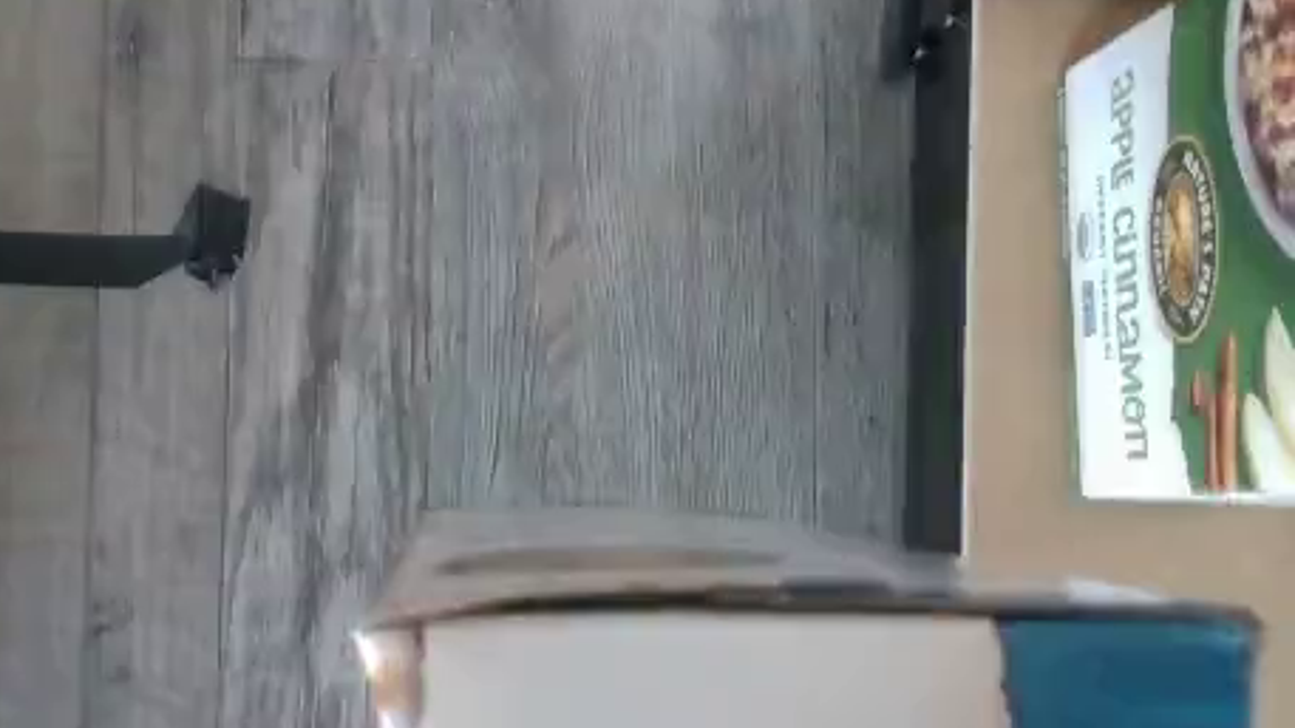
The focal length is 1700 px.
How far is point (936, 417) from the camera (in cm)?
53.8
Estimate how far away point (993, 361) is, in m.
0.503
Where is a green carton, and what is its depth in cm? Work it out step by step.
Pixel: (1180, 256)
Edges: (1178, 4), (1178, 497)
Size in pixels = 497 - 4 = 493 px
True size: about 12.1 cm
Depth = focal length * true size / size in pixels = 1700 * 12.1 / 493 = 41.7 cm
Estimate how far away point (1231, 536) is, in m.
0.495
